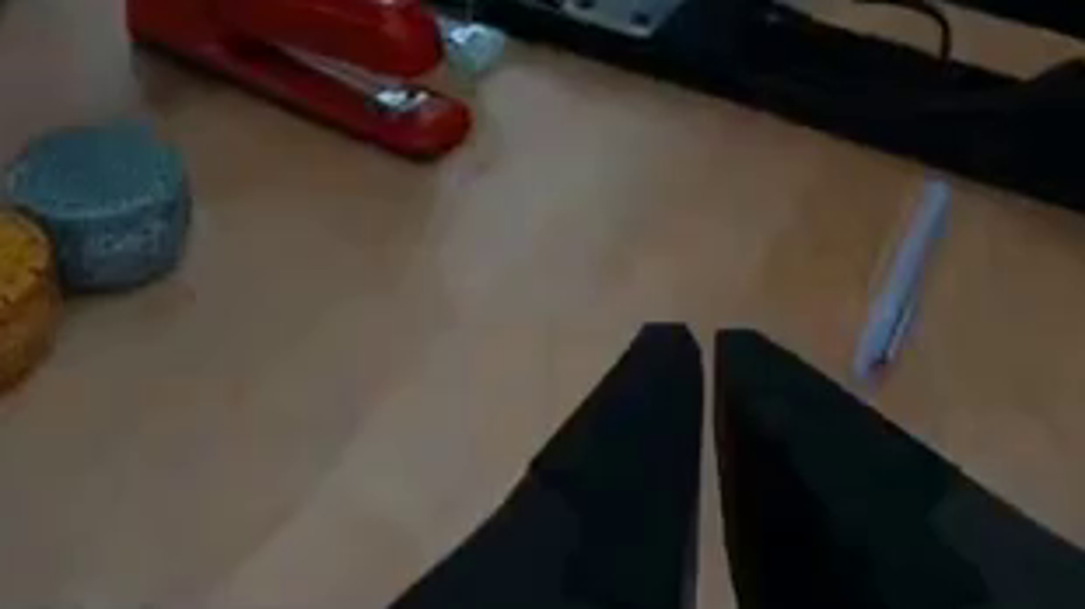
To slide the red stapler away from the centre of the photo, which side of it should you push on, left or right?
Right.

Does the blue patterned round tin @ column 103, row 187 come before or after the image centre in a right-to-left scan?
After.

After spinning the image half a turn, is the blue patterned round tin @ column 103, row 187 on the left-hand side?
No.

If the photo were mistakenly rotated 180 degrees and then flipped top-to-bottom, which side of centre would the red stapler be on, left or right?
Right.

